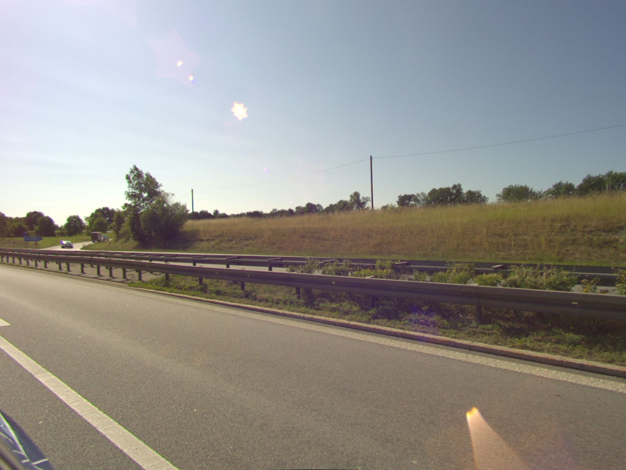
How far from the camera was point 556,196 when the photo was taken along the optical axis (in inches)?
1079

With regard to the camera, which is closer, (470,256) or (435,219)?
(470,256)

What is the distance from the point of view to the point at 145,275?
15585 mm

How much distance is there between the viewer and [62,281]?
15463mm

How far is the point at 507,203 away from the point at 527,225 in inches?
319

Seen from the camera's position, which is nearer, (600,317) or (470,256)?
(600,317)

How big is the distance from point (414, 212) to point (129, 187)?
44.2 meters

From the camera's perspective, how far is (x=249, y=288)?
10432 mm

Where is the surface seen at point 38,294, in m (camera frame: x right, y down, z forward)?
(-8.03, 1.70, 11.54)

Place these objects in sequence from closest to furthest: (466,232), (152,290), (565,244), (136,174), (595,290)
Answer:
(595,290) < (152,290) < (565,244) < (466,232) < (136,174)

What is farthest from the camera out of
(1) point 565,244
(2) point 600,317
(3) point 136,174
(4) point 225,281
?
(3) point 136,174

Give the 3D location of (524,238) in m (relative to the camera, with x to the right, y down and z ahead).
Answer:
(12.58, 0.21, 23.09)

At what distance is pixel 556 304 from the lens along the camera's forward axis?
503cm

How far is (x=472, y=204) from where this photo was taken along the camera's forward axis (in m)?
32.4

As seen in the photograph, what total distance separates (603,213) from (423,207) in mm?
14371

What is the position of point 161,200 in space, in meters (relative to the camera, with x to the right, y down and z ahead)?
(-19.97, -4.47, 51.84)

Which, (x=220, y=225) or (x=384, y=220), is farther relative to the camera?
(x=220, y=225)

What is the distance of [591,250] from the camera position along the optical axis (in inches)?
798

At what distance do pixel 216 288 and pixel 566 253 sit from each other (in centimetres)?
1909

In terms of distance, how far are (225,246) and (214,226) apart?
35.6 feet

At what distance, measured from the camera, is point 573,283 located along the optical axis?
5.22 m

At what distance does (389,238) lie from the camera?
2995 centimetres

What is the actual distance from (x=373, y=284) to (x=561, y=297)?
9.27 feet
